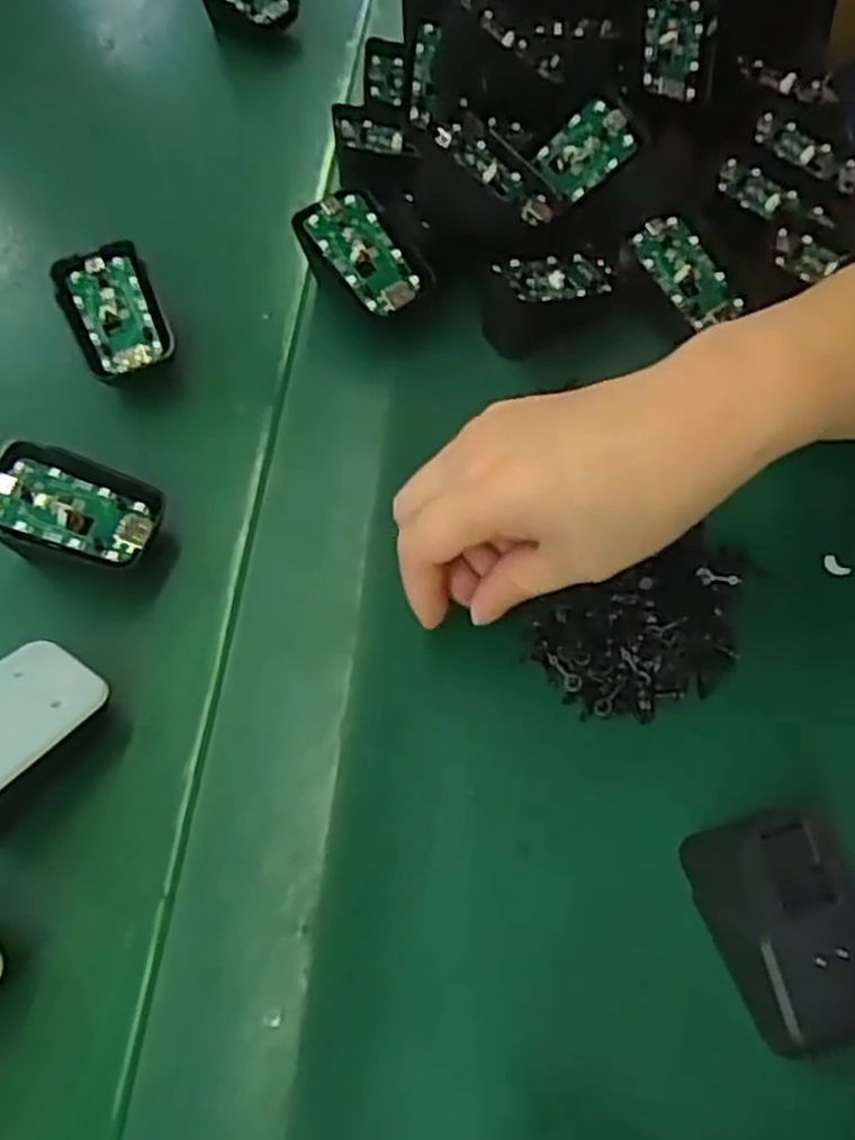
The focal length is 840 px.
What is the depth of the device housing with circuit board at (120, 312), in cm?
40.7
